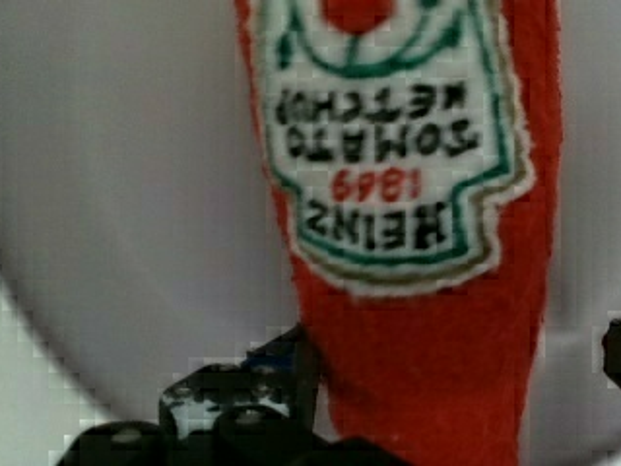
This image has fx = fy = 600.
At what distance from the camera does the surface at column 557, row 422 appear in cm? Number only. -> 17
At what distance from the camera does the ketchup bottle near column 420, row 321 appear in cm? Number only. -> 14
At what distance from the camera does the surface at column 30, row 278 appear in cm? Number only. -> 17
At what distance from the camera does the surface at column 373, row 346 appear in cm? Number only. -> 14
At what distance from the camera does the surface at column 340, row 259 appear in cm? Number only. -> 13
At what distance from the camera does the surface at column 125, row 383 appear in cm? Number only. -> 17
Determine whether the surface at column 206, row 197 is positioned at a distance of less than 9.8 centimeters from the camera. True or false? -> False.
